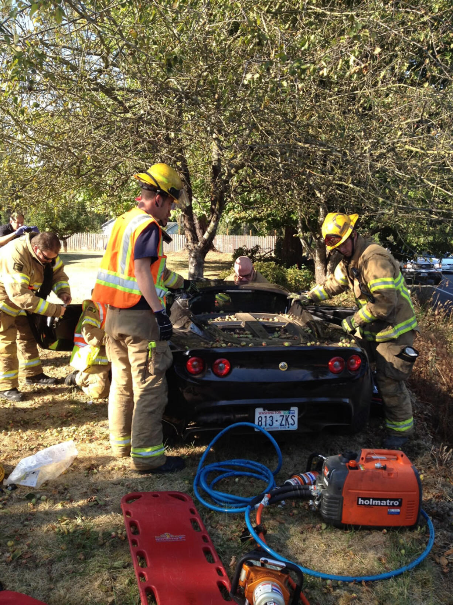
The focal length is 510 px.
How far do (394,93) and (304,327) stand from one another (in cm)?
510

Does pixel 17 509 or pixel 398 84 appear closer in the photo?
pixel 17 509

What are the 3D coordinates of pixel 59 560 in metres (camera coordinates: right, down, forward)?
(-0.93, 1.43, 2.82)

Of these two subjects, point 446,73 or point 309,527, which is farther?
point 446,73

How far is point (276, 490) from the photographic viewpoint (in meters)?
3.24

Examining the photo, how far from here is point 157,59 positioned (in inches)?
226

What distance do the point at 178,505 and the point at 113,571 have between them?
0.65 meters

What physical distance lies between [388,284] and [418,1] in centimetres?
695

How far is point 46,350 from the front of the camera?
24.0ft

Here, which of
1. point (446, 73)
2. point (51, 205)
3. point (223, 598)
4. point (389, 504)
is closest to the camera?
point (223, 598)

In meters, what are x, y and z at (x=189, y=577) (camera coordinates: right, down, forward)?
(-0.19, 1.40, 2.59)

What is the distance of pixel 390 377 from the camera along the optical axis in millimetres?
4379

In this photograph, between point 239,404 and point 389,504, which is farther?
point 239,404

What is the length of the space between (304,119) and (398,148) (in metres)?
1.42

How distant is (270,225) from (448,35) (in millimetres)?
8636

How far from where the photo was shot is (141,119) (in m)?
6.85

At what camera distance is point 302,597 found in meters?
2.46

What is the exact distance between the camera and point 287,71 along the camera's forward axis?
568 centimetres

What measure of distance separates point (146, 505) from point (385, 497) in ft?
4.87

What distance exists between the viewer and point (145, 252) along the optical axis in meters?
3.53

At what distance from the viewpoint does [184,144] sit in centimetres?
790

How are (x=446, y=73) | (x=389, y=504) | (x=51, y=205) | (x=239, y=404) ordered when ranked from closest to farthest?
(x=389, y=504), (x=239, y=404), (x=446, y=73), (x=51, y=205)

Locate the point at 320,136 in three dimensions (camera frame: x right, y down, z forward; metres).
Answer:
(1.37, -2.39, 7.36)
